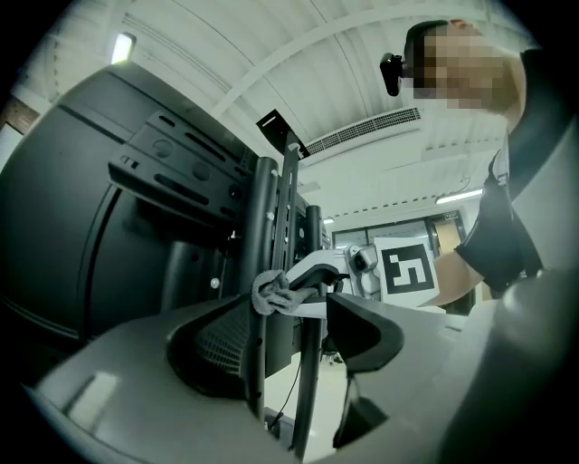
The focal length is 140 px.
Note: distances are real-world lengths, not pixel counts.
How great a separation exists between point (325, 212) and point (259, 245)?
137.92 inches

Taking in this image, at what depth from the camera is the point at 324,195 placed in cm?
275.8

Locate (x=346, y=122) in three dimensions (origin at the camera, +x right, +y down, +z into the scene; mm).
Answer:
(683, -1242, 1280)

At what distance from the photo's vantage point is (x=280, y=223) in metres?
0.316

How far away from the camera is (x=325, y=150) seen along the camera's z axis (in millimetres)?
1397

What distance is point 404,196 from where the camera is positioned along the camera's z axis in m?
2.461

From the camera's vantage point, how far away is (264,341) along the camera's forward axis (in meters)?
0.160

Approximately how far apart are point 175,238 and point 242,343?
200 millimetres

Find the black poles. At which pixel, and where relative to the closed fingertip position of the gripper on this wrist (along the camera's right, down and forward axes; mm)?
[262,226], offset (-46, -59, 96)

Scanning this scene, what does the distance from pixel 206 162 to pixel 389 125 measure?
162.5 centimetres

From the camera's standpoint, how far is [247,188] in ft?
0.834

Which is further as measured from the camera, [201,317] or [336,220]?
[336,220]

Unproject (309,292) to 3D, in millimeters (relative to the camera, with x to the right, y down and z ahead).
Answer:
(29, 84, 173)

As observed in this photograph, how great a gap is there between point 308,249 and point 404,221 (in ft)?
13.284

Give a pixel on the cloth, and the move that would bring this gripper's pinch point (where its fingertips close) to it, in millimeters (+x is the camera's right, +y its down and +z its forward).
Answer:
(270, 295), offset (-28, 21, 35)

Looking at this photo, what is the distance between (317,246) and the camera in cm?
37.3

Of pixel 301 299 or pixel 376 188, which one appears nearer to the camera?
pixel 301 299

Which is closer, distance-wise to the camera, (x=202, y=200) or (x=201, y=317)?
(x=201, y=317)

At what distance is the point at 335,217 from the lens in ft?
12.235
